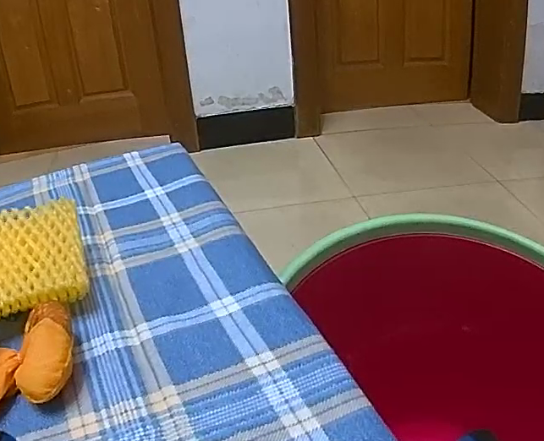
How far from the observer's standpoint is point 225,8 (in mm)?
1616

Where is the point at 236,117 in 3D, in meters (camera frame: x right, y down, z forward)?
(-0.122, -0.365, 1.815)

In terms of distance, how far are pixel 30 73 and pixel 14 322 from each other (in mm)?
1900

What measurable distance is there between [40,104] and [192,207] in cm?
184.2

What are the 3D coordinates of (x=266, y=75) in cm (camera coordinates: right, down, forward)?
(-1.3, -50.8, 177.0)

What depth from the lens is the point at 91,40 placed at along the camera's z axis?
180.4 cm

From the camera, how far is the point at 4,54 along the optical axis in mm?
1799

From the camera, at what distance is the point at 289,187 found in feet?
5.152

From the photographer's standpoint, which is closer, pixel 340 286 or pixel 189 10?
pixel 340 286

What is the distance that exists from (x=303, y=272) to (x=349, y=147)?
151.4 cm

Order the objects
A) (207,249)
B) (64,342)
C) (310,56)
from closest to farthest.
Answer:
(64,342)
(207,249)
(310,56)

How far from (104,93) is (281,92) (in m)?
0.686

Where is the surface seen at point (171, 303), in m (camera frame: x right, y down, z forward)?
(-0.054, 0.044, 0.272)

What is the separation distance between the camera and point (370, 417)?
0.199 metres

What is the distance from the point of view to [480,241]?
354 mm

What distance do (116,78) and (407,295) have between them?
176.8 cm

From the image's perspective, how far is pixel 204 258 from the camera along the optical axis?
0.306m

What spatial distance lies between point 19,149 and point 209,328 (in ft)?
6.706

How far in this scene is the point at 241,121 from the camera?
1.826 meters

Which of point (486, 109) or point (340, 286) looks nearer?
point (340, 286)

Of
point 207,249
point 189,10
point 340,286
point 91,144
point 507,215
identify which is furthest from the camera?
point 91,144

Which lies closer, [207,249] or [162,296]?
[162,296]

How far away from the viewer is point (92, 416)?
0.678ft
